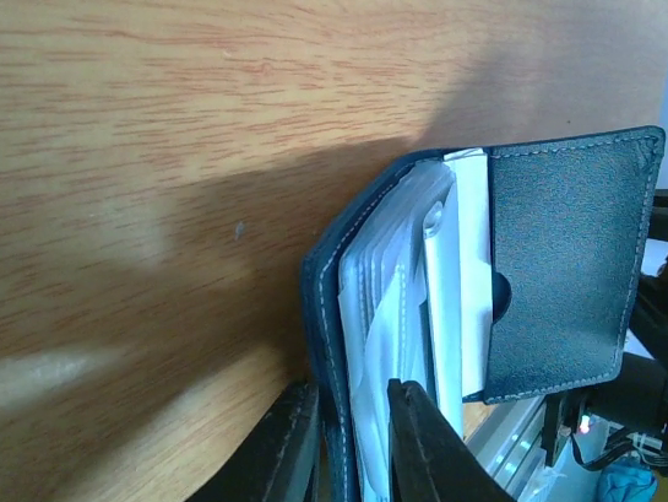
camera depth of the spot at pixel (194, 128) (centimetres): 8.8
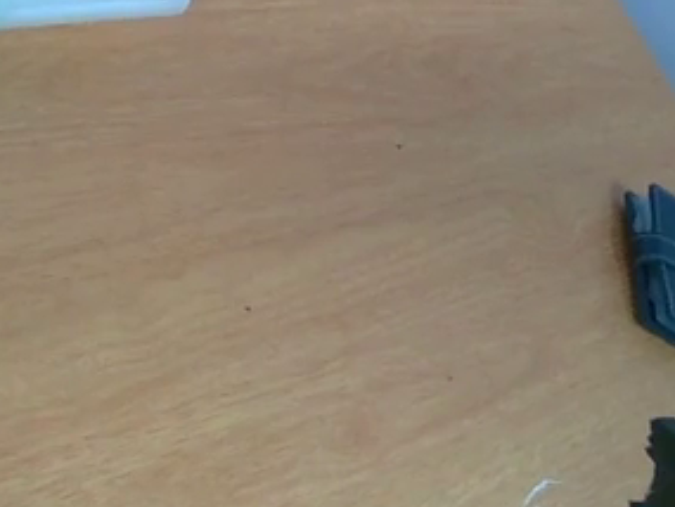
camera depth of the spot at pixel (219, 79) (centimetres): 49.5
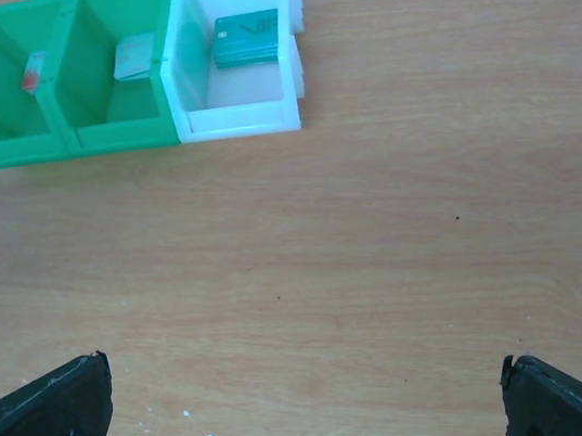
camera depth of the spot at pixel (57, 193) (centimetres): 46.9
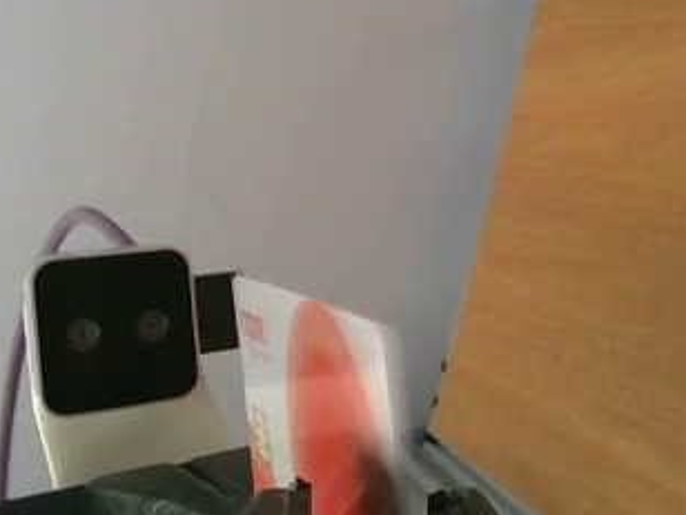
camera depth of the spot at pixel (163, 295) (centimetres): 23.9
